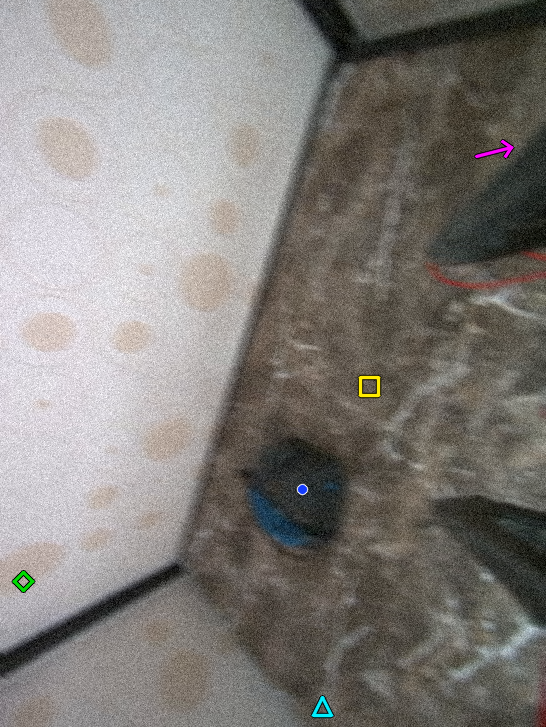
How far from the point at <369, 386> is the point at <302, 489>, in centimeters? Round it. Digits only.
18
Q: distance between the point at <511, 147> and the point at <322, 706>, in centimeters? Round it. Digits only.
90
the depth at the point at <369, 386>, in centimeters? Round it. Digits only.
47
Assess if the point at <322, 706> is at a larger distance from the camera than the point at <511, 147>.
yes
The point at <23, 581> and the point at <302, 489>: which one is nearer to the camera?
point at <302, 489>
